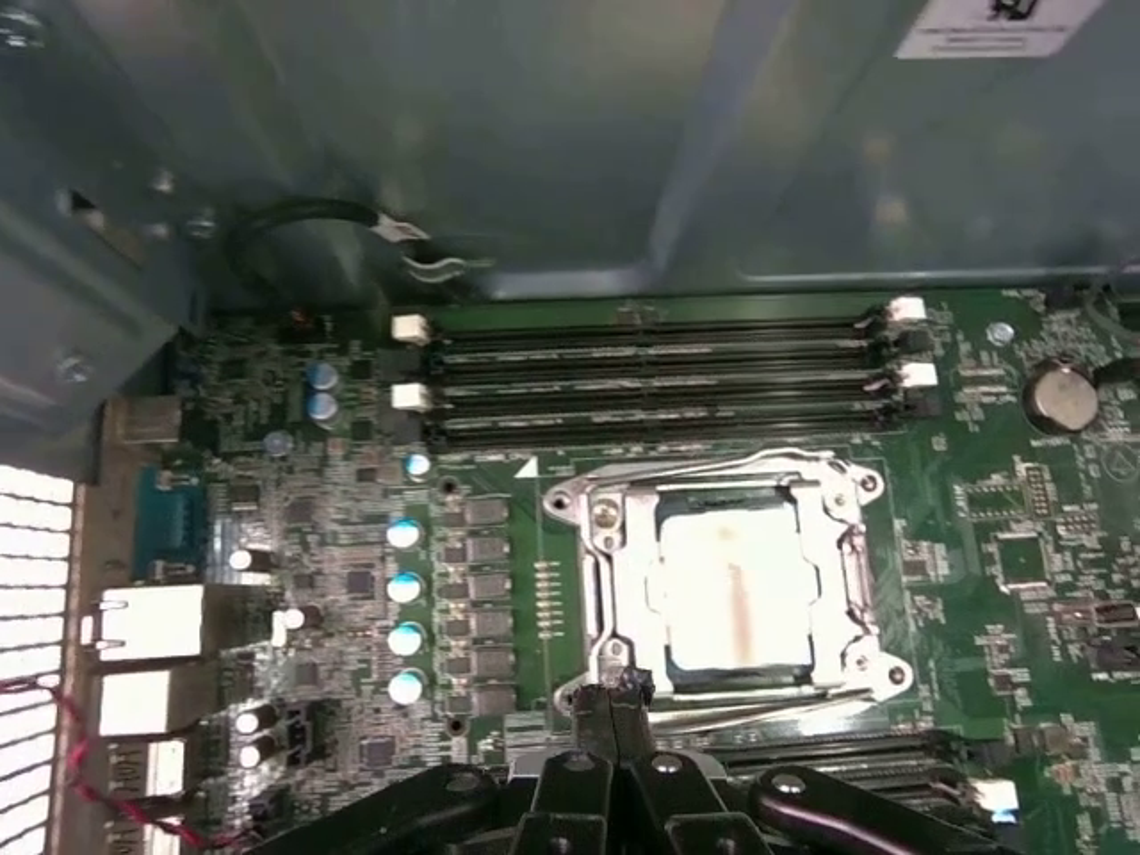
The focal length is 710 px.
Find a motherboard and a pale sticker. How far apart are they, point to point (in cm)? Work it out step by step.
Motherboard: at (845, 515), depth: about 20.7 cm
Pale sticker: at (955, 27), depth: about 12.2 cm
Difference across the image: about 9.6 cm
Depth difference = 20.7 - 12.2 = 8.5 cm
Straight-line distance = sqrt(difference across the image^2 + depth difference^2) = sqrt(9.6^2 + 8.5^2) = 12.8 cm
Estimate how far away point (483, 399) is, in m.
0.211
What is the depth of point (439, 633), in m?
0.200
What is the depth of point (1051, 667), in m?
0.208
